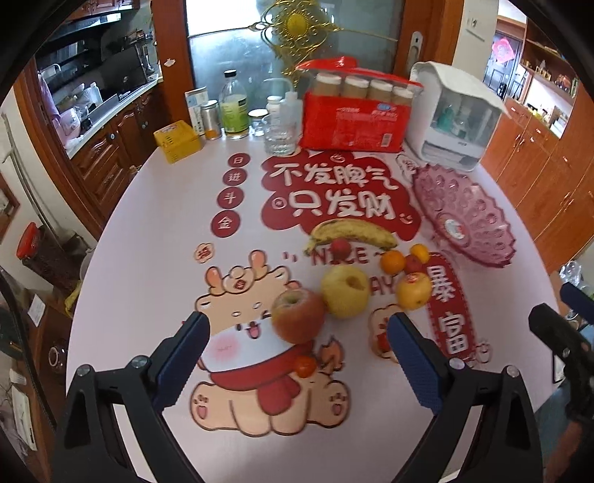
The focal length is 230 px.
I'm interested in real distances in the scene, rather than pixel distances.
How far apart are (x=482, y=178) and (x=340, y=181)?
0.55 m

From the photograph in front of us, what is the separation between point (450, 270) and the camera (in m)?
0.35

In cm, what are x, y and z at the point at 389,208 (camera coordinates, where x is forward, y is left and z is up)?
(43.1, -19.2, 8.7)

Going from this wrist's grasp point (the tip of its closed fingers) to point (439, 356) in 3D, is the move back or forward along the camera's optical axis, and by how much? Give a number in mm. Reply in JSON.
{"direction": "back", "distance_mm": 60}

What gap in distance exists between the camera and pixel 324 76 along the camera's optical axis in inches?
14.92

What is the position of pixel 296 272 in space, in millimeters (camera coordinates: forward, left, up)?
(344, -2, -31)

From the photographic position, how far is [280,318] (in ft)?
0.84

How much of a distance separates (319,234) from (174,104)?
0.61 meters

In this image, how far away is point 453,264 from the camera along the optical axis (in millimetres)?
361

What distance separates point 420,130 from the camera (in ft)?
1.61

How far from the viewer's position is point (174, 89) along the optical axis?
481mm

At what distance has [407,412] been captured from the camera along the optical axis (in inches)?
8.91

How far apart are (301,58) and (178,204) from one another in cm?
51.7

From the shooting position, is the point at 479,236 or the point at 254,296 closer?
the point at 254,296

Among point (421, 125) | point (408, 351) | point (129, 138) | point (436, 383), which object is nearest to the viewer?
point (436, 383)

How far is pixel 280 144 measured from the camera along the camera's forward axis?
507mm

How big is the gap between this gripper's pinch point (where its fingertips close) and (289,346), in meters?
0.18

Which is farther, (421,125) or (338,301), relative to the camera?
(421,125)

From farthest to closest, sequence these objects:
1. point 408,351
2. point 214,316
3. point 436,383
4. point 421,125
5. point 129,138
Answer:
1. point 129,138
2. point 421,125
3. point 214,316
4. point 408,351
5. point 436,383

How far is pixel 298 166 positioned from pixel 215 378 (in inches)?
17.62

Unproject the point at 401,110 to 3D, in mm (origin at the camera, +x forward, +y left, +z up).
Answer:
(440, -263, 350)

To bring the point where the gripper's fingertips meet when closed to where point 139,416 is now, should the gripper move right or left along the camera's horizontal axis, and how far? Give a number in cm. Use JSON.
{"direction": "left", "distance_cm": 4.5}

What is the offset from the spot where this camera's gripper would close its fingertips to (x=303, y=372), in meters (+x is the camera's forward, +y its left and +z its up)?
(0.117, -0.009, -0.109)

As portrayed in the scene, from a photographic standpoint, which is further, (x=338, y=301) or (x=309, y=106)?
(x=309, y=106)

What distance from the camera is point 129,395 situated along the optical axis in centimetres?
4.7

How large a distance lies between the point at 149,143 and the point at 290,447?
2100 millimetres

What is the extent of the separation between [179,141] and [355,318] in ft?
1.88
